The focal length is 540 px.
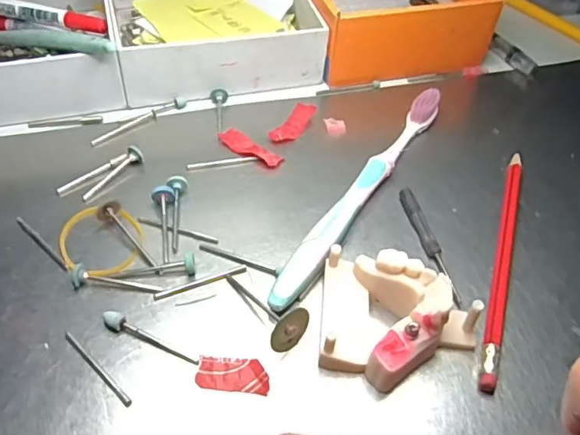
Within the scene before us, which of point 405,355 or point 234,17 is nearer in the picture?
point 405,355

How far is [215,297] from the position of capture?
0.806ft

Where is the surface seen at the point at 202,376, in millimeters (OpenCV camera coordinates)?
(-36, 65, 220)

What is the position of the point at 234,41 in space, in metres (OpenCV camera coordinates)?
(-0.034, -0.107, 0.329)

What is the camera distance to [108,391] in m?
0.21

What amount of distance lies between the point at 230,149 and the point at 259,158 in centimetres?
2.1

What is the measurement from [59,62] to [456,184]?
23.5cm

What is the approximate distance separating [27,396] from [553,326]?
0.741 ft

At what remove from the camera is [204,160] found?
0.31 m

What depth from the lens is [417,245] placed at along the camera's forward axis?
274 mm

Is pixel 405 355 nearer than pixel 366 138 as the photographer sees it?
Yes

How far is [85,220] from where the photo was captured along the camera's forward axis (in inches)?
10.75

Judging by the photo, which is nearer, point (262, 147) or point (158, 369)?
point (158, 369)

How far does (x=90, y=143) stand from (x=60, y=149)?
0.66 inches

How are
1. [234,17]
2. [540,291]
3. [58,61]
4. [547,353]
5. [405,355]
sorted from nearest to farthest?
[405,355] < [547,353] < [540,291] < [58,61] < [234,17]

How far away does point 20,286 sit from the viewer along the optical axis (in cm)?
24.6

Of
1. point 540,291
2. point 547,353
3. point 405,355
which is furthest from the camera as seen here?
point 540,291

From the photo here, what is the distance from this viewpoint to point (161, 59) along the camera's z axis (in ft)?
1.06

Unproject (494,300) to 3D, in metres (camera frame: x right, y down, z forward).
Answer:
(0.092, 0.037, 0.247)

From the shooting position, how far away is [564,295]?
25.9 cm

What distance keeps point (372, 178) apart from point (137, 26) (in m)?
0.20

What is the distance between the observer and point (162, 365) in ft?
0.73

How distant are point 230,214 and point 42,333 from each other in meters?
0.10
